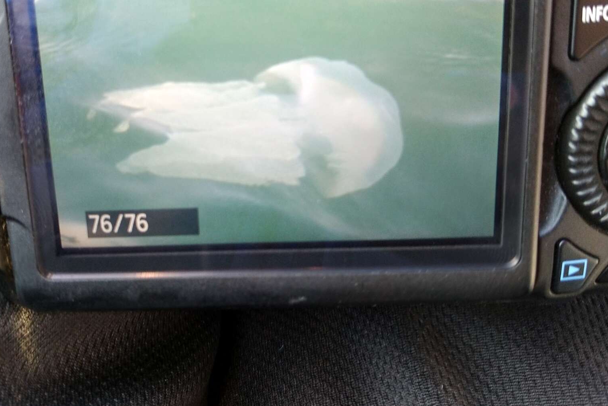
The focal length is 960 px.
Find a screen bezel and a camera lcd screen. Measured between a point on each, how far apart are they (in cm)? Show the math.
Screen bezel: pixel (309, 250), depth: about 13.4 cm
Camera lcd screen: pixel (260, 81), depth: about 12.8 cm
Gap in the image plane: about 2.4 cm
Depth gap = 13.4 - 12.8 = 0.6 cm
Total distance = sqrt(gap in the image plane^2 + depth gap^2) = sqrt(2.4^2 + 0.6^2) = 2.5 cm
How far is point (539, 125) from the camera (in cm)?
12.8
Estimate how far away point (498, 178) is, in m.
0.131
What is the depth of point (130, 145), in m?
0.130
